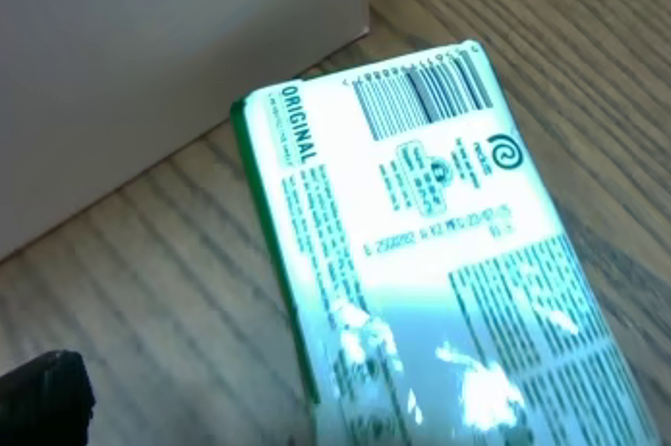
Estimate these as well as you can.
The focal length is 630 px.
Could you estimate how far the green-and-white packet is from the fingertips of the gripper?

1 inch.

